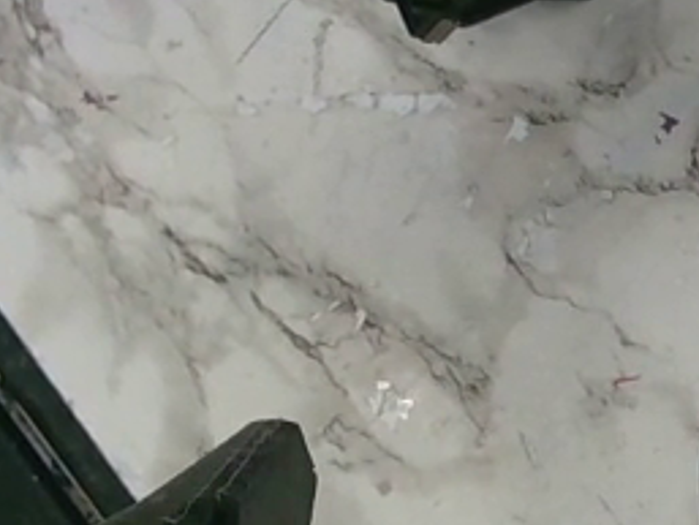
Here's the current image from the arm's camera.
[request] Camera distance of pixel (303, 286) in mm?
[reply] Around 354 millimeters
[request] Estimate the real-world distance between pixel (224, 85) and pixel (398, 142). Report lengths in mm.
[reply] Around 68 millimeters
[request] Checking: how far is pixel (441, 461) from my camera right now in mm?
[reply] Around 327 millimeters
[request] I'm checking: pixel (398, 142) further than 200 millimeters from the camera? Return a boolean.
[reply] True
